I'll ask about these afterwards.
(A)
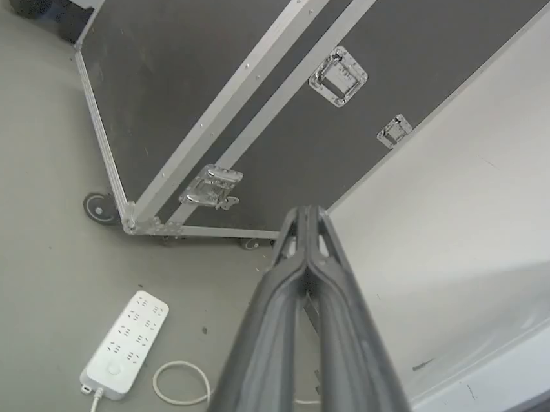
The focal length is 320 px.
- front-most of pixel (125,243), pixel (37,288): pixel (37,288)
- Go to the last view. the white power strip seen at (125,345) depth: 758 millimeters
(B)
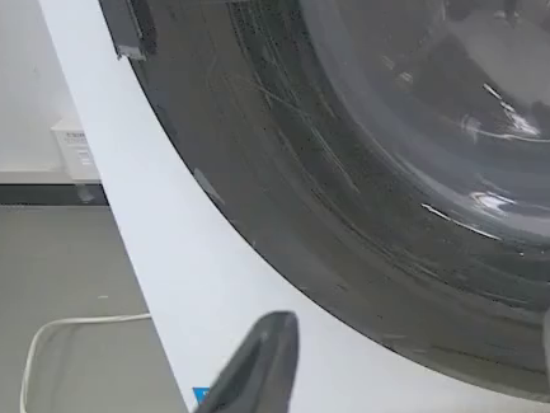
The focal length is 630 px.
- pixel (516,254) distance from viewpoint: 374 millimeters
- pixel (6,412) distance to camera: 800 millimeters
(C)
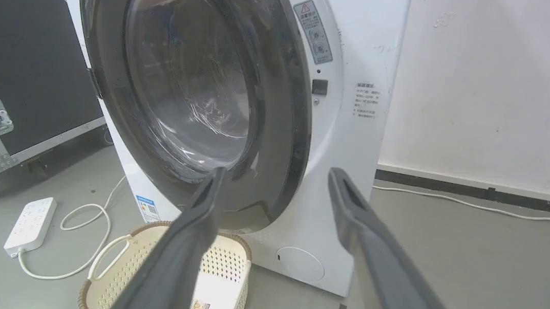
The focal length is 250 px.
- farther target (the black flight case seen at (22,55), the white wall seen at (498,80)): the black flight case
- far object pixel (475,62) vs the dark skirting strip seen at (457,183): the dark skirting strip seen at (457,183)
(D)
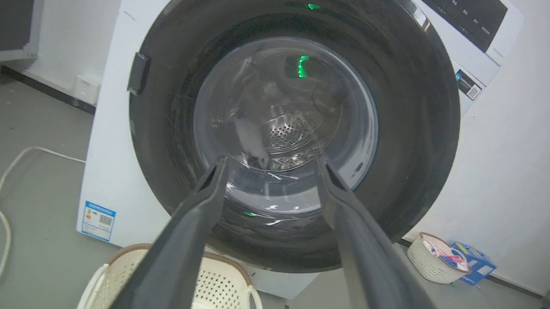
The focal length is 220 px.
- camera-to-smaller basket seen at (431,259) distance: 1136 millimeters
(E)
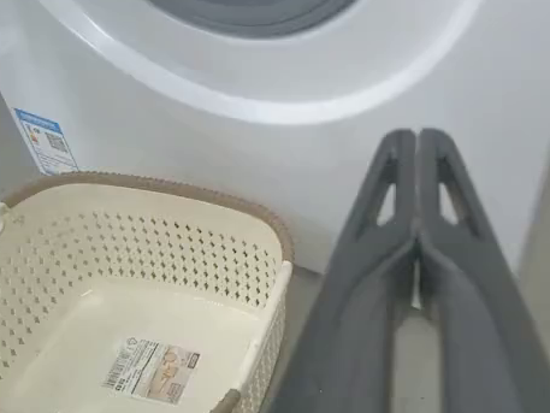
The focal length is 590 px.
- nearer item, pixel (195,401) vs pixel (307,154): pixel (307,154)
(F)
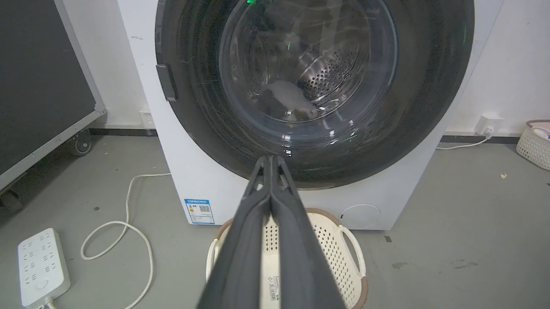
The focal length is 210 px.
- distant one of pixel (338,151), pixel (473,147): pixel (473,147)
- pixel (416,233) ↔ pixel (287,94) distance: 603 millimeters
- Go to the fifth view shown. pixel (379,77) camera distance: 459 millimeters
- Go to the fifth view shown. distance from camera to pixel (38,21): 611 millimeters
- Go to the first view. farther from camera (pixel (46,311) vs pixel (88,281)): pixel (88,281)
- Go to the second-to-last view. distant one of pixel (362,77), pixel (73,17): pixel (73,17)
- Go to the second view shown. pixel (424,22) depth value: 385 millimeters
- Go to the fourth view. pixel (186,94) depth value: 361 millimeters
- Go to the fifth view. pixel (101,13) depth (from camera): 583 millimeters
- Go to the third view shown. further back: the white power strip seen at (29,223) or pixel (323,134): the white power strip seen at (29,223)
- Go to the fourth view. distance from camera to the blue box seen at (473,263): 1236 millimeters
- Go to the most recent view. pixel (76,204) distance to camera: 745 millimeters
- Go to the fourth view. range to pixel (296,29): 316 millimeters
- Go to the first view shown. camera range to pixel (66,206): 978 millimeters
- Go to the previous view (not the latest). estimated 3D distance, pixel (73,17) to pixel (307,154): 263 millimeters
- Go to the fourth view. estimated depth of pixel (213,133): 422 millimeters
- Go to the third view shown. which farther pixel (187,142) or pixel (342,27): pixel (187,142)
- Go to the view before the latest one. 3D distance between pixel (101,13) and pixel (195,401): 385 millimeters
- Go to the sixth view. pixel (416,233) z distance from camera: 646 millimeters
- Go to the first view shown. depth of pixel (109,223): 1038 millimeters
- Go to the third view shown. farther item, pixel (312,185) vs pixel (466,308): pixel (466,308)
